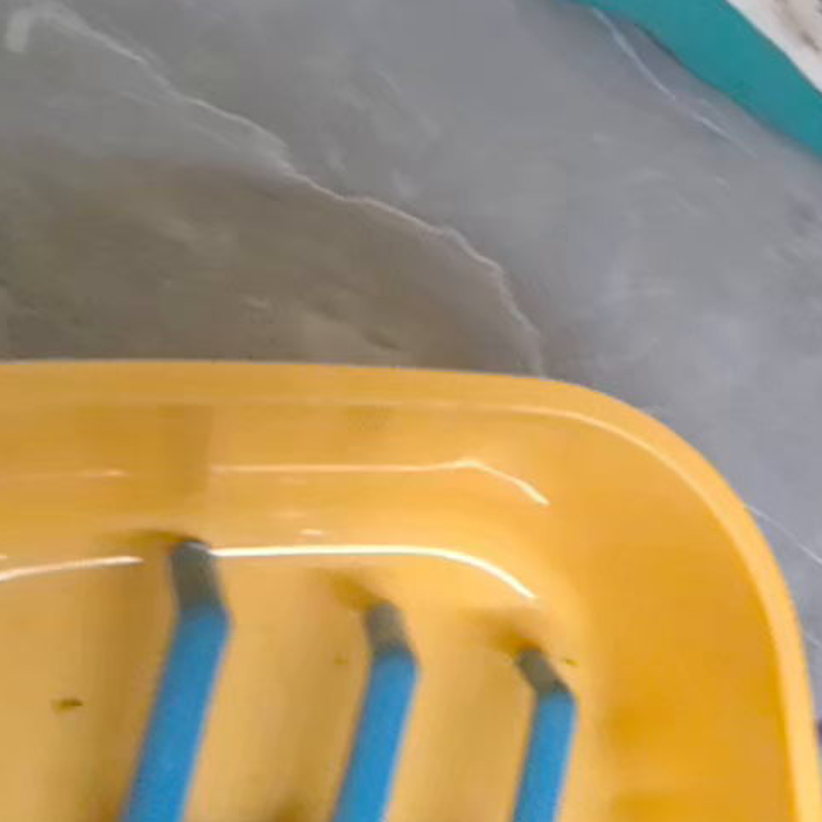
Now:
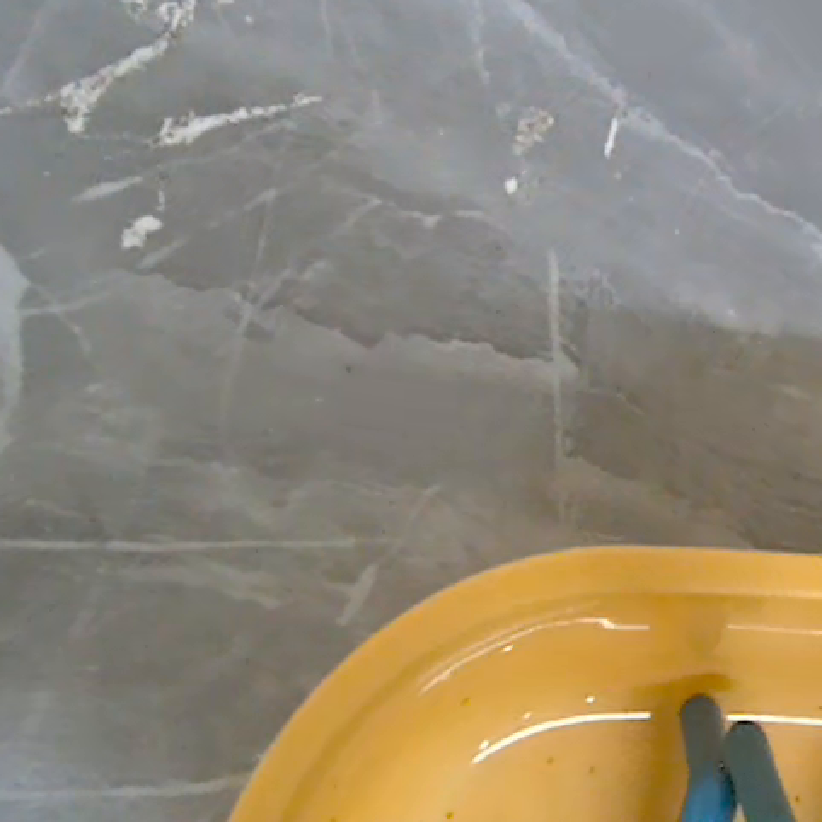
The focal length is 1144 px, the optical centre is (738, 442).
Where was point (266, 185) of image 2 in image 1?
out of view
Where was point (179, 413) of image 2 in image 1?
out of view
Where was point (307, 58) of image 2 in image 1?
out of view
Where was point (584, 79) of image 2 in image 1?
out of view
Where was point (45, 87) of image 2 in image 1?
out of view
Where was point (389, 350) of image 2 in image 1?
out of view
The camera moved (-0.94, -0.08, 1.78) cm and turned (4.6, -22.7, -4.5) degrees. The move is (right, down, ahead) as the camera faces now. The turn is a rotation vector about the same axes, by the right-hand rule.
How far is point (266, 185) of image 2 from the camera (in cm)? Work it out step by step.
In image 1: out of view, so can't triangulate
Depth by eye ≈ 22.0 cm
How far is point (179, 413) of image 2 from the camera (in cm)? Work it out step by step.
In image 1: out of view, so can't triangulate
Depth by eye ≈ 20.7 cm
